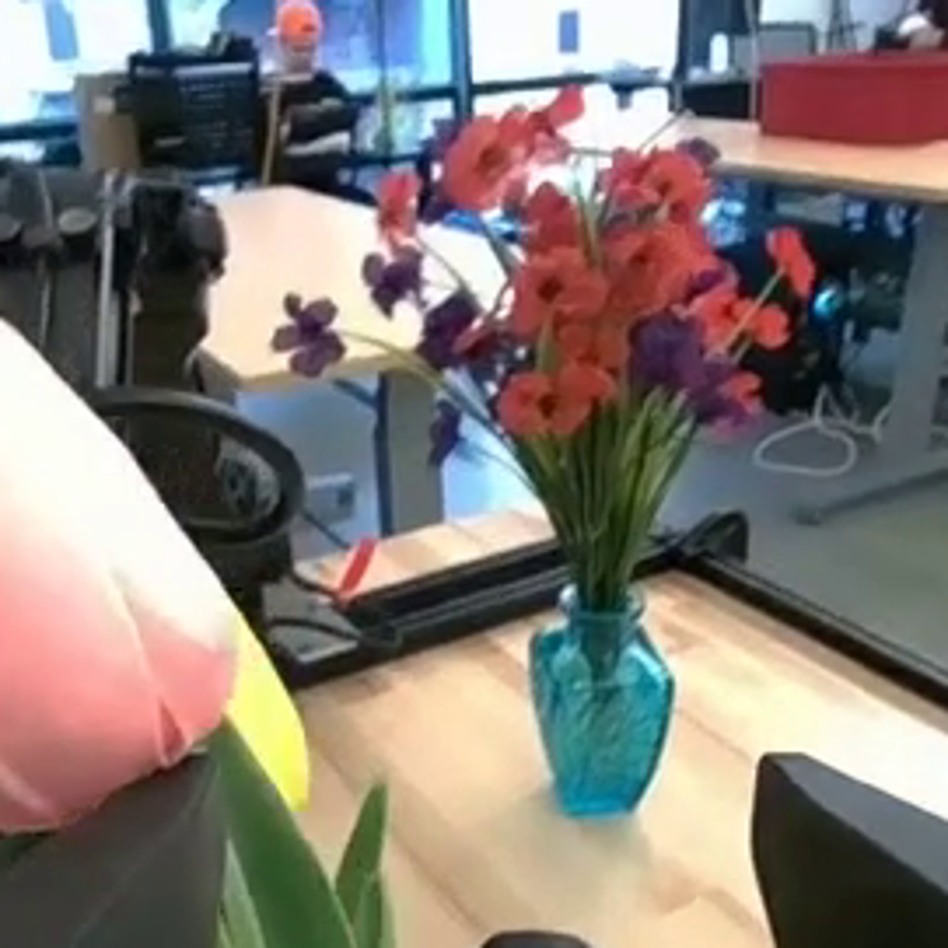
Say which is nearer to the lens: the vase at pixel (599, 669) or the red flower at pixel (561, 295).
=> The red flower.
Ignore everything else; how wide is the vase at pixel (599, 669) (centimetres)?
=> 7.5 cm.
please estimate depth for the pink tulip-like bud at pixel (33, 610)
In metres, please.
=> 0.114 m.
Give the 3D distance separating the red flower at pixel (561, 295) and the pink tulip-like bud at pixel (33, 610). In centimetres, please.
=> 36.4 cm.
